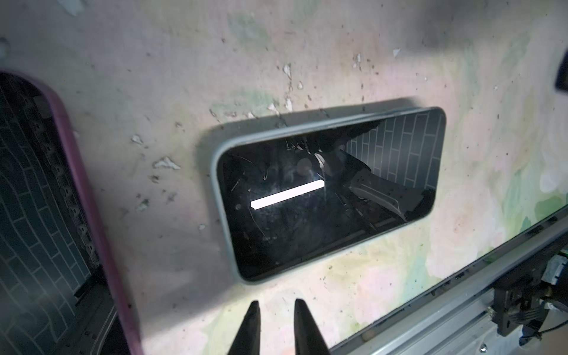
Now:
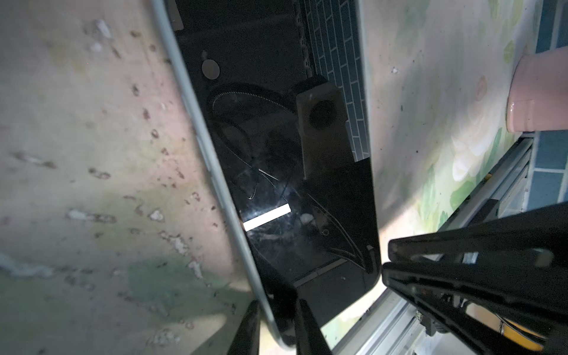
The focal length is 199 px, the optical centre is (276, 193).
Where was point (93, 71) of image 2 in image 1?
[352, 75]
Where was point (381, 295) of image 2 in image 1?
[461, 270]
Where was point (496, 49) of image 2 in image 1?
out of view
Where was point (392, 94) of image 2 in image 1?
[492, 105]
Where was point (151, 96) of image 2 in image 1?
[368, 89]
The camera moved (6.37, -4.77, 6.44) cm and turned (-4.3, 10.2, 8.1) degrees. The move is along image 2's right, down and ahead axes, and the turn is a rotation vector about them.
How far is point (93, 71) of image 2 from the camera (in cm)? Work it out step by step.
In image 1: (352, 75)
Lens distortion: small, but non-square pixels can throw off triangulation
Depth: about 5.4 cm
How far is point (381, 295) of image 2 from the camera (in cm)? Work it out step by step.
In image 1: (461, 270)
Lens distortion: small, but non-square pixels can throw off triangulation
Depth: about 16.3 cm
